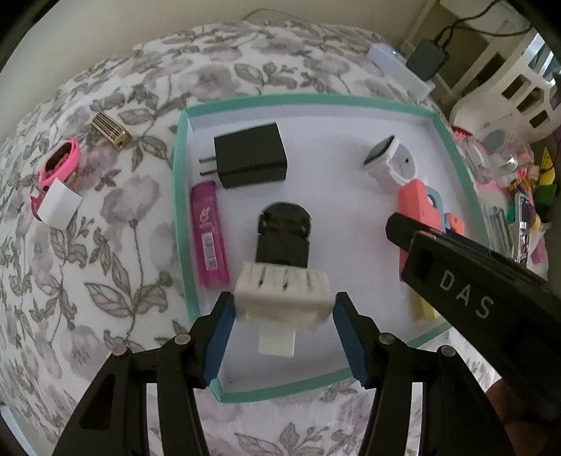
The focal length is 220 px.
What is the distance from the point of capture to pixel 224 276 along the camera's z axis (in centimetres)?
14.9

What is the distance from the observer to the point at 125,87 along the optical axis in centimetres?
20.1

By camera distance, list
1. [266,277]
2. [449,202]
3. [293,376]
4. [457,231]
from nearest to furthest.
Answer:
1. [266,277]
2. [293,376]
3. [457,231]
4. [449,202]

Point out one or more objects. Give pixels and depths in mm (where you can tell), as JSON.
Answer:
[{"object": "magenta lighter", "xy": [209, 234], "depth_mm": 152}, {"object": "teal-rimmed white tray", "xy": [180, 194], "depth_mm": 147}, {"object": "black clip", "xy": [283, 234], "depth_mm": 144}, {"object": "black charger", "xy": [249, 155], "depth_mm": 153}, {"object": "white card", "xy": [58, 206]}, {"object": "white ribbed plastic block", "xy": [283, 288], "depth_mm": 111}]

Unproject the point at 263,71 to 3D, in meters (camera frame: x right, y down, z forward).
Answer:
(-0.021, -0.192, 0.220)

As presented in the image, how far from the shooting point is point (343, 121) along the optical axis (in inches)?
8.10

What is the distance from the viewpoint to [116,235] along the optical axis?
0.516 ft

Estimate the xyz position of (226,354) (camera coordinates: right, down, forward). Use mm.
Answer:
(-41, 95, 143)

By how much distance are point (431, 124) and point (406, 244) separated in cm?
21.7

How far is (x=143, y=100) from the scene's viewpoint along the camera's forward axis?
0.20 metres

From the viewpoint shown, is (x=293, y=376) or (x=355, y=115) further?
(x=355, y=115)

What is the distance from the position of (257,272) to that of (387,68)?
13.90 inches

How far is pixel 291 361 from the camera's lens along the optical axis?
5.76 inches

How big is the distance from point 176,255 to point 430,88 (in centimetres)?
39.1

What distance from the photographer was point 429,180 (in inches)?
7.97

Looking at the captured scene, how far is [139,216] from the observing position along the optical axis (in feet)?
0.54

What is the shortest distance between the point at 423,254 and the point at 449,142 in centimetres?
23.5

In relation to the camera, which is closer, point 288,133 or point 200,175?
point 200,175
